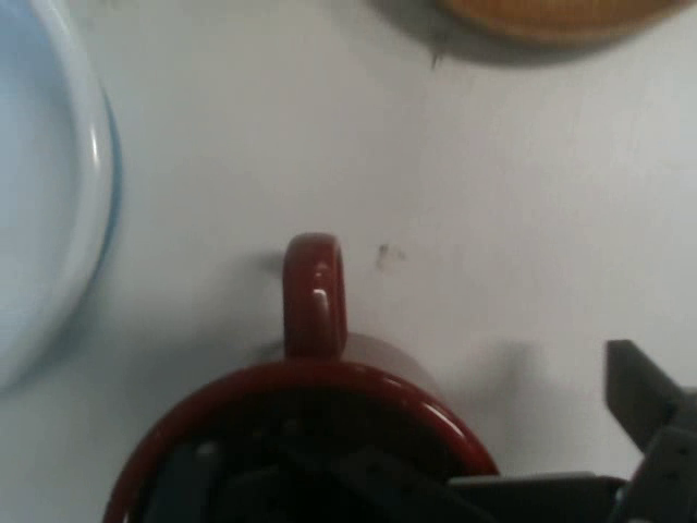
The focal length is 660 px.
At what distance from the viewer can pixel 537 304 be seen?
9.44 inches

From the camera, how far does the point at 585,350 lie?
0.788 feet

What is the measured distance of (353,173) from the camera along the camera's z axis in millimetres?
241

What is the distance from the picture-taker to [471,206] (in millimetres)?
239

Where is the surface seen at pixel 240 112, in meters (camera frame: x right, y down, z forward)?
(-0.040, -0.054, 0.241)

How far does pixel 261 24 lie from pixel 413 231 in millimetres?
92

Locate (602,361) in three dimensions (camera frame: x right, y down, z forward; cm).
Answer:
(9.2, 3.6, 24.0)

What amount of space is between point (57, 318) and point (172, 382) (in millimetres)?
65

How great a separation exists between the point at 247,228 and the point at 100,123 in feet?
0.242

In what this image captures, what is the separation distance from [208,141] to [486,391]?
13.7 centimetres

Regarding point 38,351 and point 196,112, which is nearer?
point 38,351

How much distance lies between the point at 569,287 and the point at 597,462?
6.5 cm

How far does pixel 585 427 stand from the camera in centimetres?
24.2

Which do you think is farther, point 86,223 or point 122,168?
point 122,168

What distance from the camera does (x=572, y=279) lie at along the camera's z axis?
0.784 feet

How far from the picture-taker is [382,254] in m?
0.242

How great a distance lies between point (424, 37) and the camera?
0.772ft

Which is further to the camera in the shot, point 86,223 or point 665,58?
point 665,58

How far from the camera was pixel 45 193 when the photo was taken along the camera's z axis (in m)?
0.244

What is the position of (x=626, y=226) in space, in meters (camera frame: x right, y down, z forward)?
(0.099, -0.012, 0.237)

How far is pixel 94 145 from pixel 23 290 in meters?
0.093
